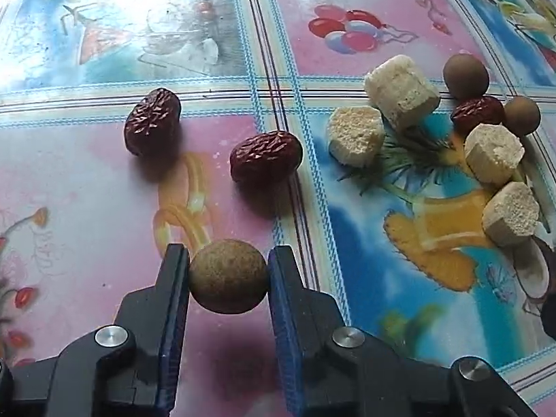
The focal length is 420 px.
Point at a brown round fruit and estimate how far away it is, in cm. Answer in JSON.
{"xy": [229, 275], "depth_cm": 10.8}
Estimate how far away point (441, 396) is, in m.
0.063
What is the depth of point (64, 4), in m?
0.216
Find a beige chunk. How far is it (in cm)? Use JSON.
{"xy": [494, 149], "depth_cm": 16.0}
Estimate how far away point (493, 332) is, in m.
0.132
